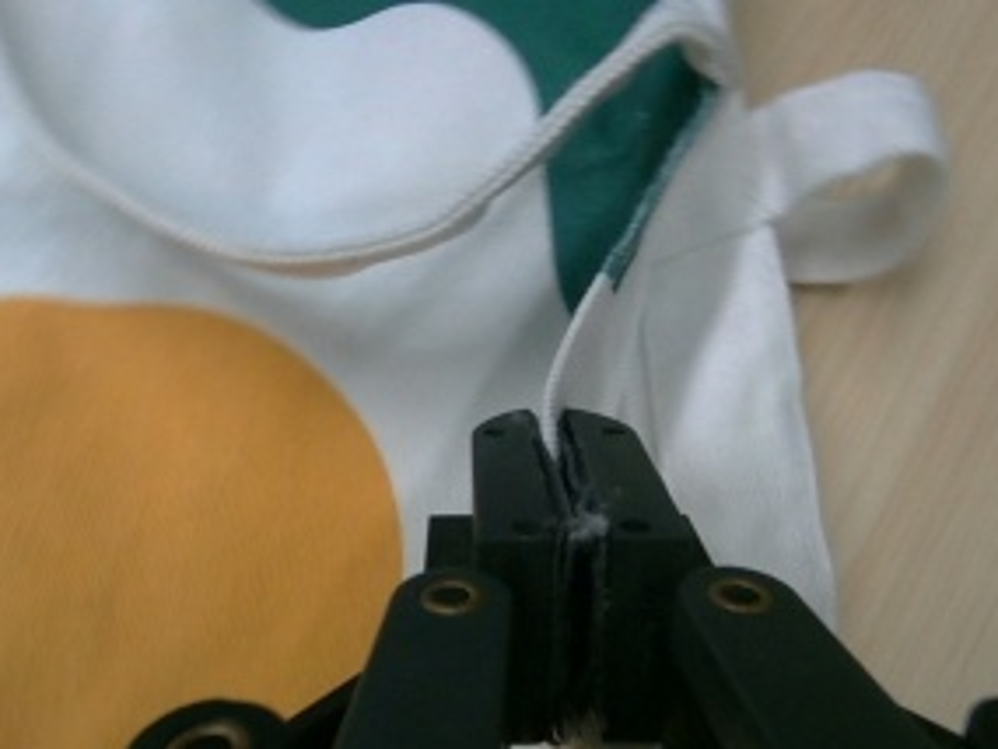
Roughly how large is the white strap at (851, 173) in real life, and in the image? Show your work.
Real size ~ 3.8 cm
Edges: (822, 86), (884, 272)
Size in pixels = sqrt((884 - 822)**2 + (272 - 86)**2) = 196 px
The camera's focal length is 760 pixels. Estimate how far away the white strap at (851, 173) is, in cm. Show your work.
Distance = focal length * real size / size in pixels = 760 * 3.8 / 196 = 14.7 cm
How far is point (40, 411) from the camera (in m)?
0.164
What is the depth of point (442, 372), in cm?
15.9
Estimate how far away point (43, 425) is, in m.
0.163
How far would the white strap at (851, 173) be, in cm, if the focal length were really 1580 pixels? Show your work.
Distance = focal length * real size / size in pixels = 1580 * 3.8 / 196 = 30.6 cm
